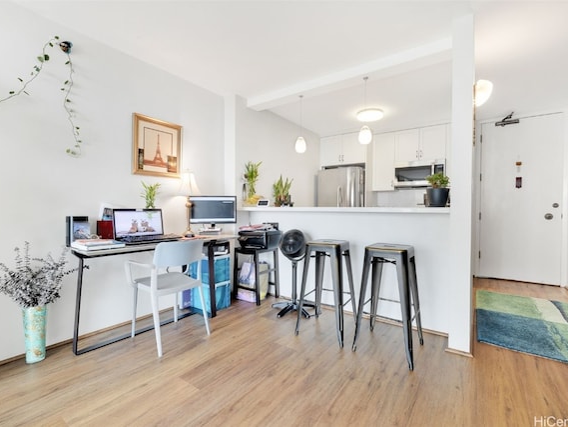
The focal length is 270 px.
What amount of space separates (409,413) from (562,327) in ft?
6.74

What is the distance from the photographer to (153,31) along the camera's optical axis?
2280 mm

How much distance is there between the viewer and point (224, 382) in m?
1.72

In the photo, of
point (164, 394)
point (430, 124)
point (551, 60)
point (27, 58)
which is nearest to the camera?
point (164, 394)

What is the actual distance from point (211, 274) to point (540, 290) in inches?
164

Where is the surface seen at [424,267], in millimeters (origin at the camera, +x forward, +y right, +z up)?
(2353, 1238, -472)

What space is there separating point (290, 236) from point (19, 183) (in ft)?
6.91

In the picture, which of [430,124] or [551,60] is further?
[430,124]

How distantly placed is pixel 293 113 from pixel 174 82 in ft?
5.77

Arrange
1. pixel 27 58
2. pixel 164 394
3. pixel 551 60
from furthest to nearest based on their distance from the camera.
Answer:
pixel 551 60 → pixel 27 58 → pixel 164 394

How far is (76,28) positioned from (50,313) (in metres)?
2.24

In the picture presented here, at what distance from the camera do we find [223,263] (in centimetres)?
299

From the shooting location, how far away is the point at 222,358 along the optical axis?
199 centimetres

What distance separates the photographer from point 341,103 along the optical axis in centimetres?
368

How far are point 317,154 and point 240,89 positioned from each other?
234 cm

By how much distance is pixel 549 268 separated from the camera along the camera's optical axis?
366cm

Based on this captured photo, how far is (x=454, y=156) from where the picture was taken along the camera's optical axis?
1.98 m

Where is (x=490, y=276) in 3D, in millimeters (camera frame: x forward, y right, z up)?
(4067, 3174, -963)

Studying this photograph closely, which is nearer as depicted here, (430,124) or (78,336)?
(78,336)

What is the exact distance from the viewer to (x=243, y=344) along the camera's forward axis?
85.9 inches

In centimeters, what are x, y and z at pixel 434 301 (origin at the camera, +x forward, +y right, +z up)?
(232, 131, -76)

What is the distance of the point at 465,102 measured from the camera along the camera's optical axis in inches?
75.6

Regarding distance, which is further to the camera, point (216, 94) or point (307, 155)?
point (307, 155)
